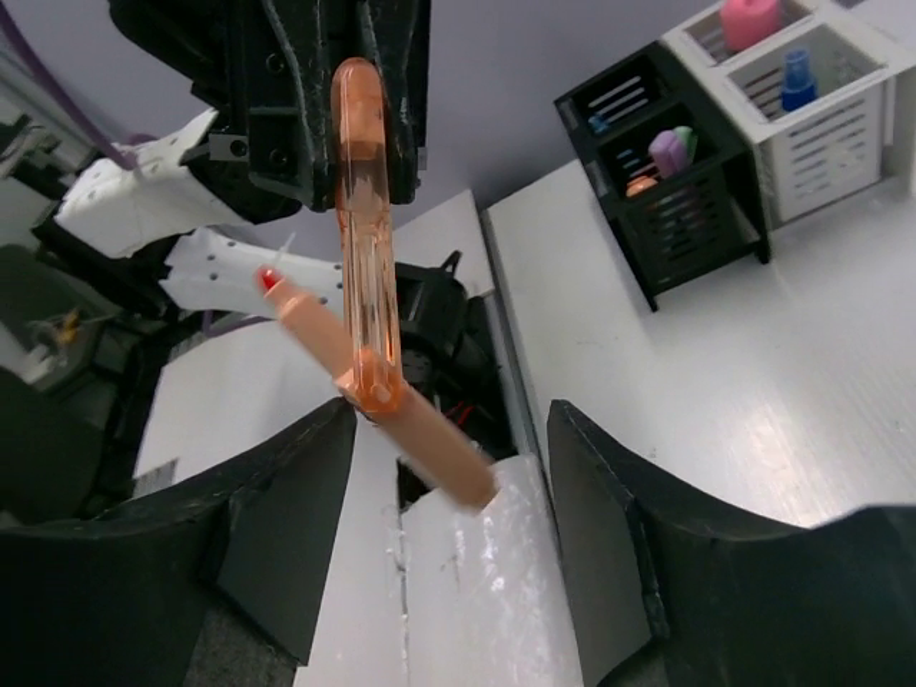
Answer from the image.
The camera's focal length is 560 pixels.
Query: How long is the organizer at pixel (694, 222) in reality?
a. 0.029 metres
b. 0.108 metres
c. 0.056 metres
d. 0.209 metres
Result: d
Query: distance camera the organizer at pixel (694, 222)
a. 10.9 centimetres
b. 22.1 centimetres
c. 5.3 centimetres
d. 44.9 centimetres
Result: d
